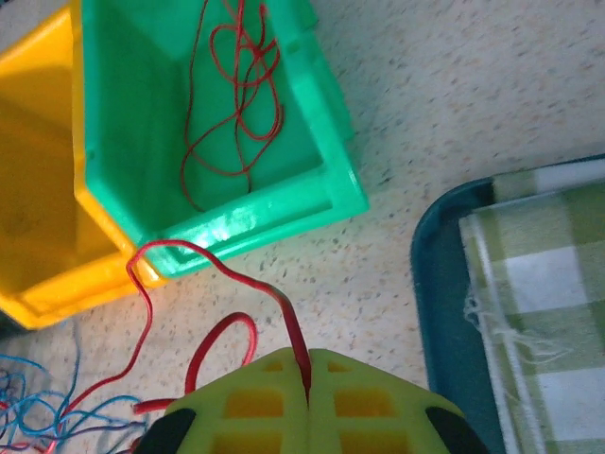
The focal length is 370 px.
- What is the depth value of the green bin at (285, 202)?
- 18 centimeters.
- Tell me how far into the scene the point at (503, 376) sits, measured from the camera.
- 15 centimeters.
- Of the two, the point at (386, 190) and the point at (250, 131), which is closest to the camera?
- The point at (386, 190).
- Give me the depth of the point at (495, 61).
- 19 centimeters.
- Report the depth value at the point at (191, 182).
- 24 centimeters.
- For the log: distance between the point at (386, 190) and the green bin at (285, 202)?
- 6 centimeters.
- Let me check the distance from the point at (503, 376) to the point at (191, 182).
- 20 centimeters.
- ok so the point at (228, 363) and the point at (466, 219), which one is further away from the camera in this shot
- The point at (228, 363).
